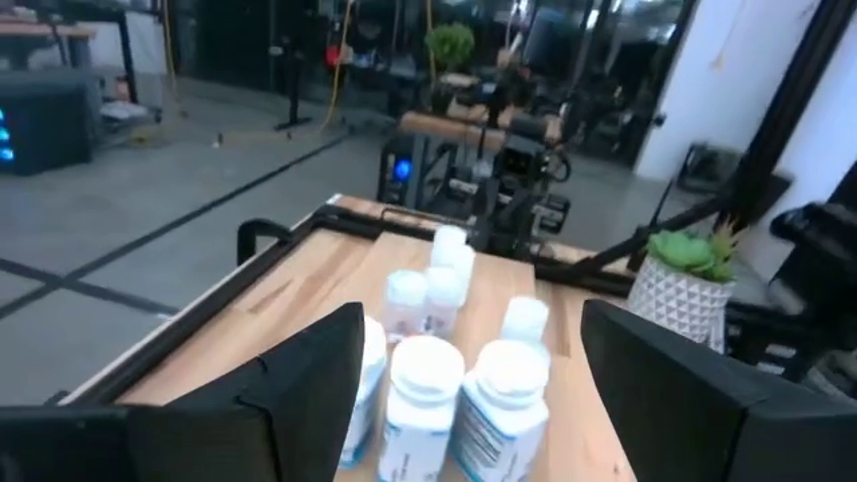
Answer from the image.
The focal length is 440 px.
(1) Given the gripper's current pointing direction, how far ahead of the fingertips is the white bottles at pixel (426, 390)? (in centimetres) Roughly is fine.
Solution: Roughly 9 centimetres.
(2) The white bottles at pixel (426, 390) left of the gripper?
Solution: Yes.
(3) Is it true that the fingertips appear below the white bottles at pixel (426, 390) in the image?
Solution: No.
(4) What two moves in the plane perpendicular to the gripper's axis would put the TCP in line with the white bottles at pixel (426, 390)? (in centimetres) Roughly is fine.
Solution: 1 centimetre to the left, then 9 centimetres down.
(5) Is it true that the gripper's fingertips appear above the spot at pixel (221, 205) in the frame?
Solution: No.
